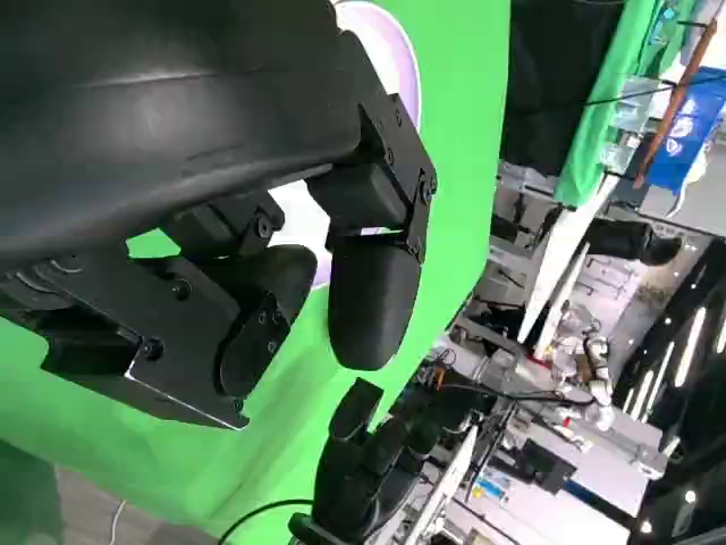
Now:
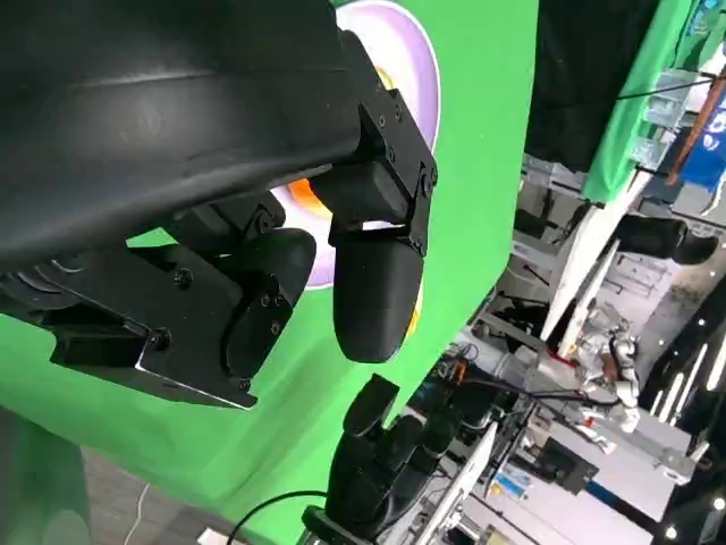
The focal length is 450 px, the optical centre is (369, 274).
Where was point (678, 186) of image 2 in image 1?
[644, 190]
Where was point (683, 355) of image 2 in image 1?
[652, 354]
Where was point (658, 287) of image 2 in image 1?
[626, 288]
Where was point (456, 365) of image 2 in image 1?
[435, 370]
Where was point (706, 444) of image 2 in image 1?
[676, 439]
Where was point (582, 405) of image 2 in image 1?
[559, 406]
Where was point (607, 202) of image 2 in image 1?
[578, 205]
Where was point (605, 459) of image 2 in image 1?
[582, 458]
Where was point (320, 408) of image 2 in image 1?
[305, 417]
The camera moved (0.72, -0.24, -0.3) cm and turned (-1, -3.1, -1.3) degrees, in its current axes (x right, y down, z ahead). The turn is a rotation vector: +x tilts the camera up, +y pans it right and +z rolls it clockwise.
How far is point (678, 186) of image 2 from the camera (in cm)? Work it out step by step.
Match in image 1: (644, 190)
Lens distortion: small
Corrected for the turn = (644, 190) rotated by (1, 3.1, 1.3) degrees = (682, 185)
Shift in x = 682 - 678 = 4 px, too small to triangulate
Depth by eye: about 139.8 cm
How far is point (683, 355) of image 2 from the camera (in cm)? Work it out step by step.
Match in image 1: (652, 354)
Lens distortion: small
Corrected for the turn = (652, 354) rotated by (1, 3.1, 1.3) degrees = (684, 356)
Shift in x = 684 - 683 = 1 px, too small to triangulate
Depth by eye: about 381.1 cm
